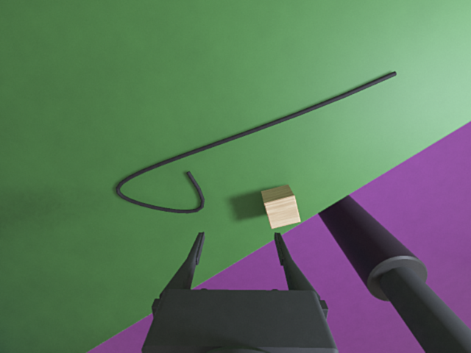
Query: What is the full left/right, up/down, forward/back move of the jaws toward pixel (15, 274), in millimeters?
Result: left by 373; down by 179; forward by 144
Query: distance left right from fingers to the block, in millimeters?
Result: right by 52
Query: How far in front of the end effector tip, along its axis, is the block, in millimeters? Number only.
Result: 105
Query: Based on this wrist cam shot, is pixel (65, 128) left of where the TCP is now?
Result: yes
Query: Relative to my gripper, is pixel (321, 95) on the left or the right?
Result: right
